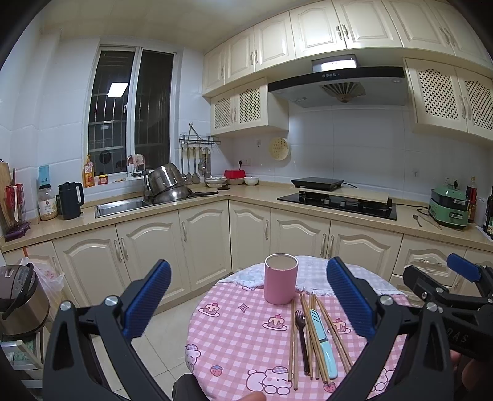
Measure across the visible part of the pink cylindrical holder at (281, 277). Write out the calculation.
Physical size ≈ 7.6 cm
Edge pixels: (264, 278), (296, 279)
Size in pixels = √((296 - 264)² + (279 - 278)²) = 32 px
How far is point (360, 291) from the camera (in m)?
0.073
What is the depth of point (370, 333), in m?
0.055
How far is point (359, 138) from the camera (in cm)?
121.8
